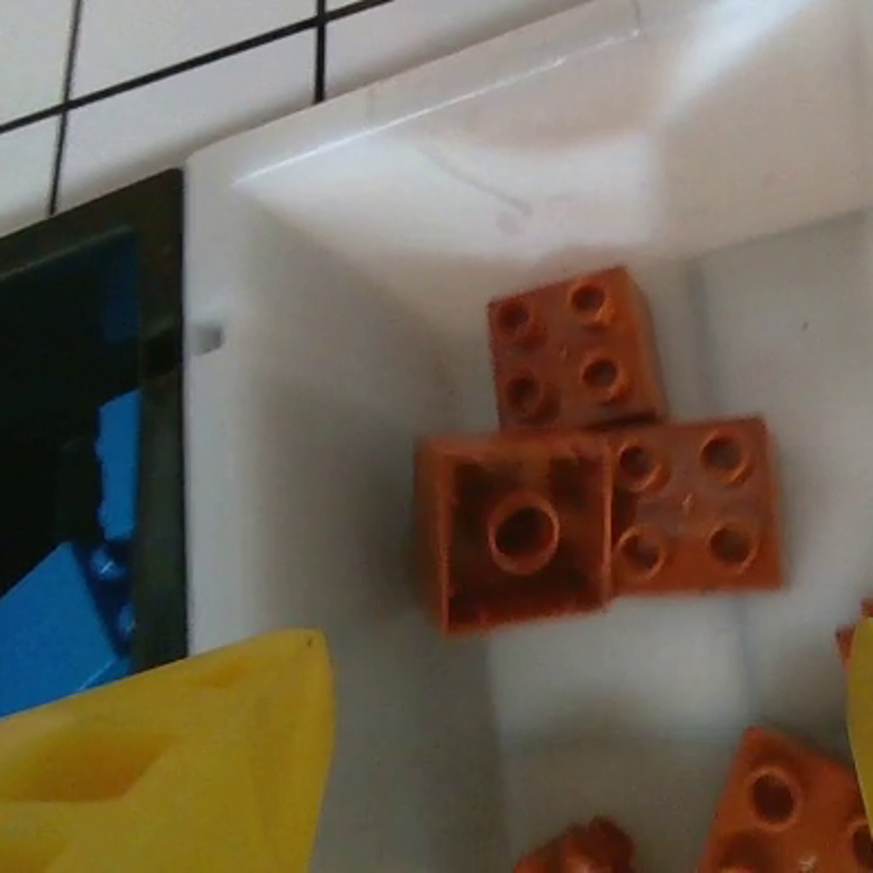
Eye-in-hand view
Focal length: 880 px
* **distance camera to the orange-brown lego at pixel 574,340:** 17.5 centimetres
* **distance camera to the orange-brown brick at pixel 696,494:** 15.8 centimetres
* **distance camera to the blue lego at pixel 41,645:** 18.4 centimetres
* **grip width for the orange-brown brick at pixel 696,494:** 2.9 centimetres
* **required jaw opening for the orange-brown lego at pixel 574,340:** 3.2 centimetres
